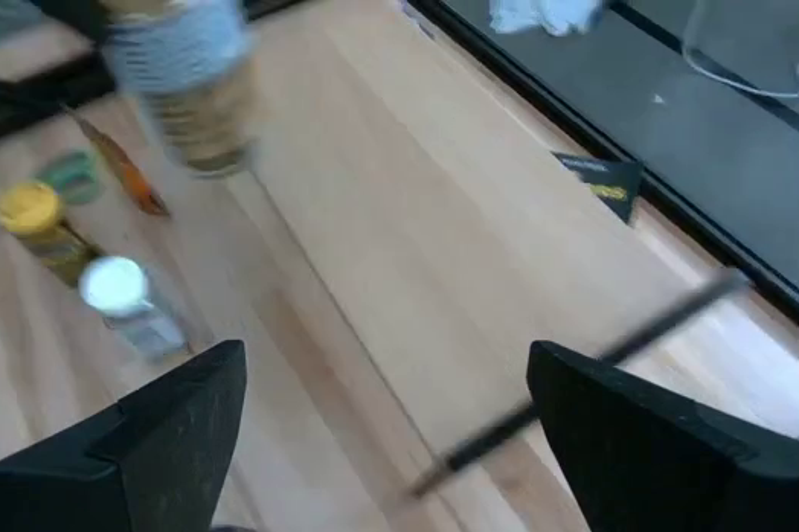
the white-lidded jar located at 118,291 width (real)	0.043 m.
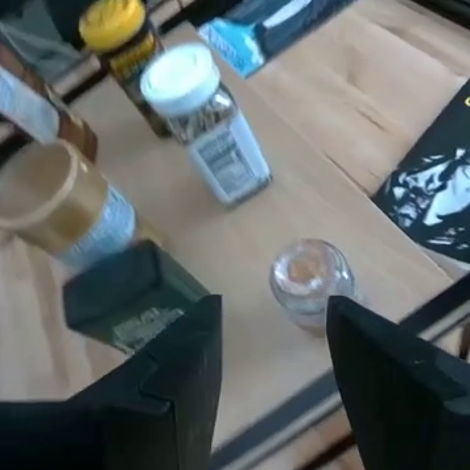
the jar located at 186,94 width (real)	0.041 m.
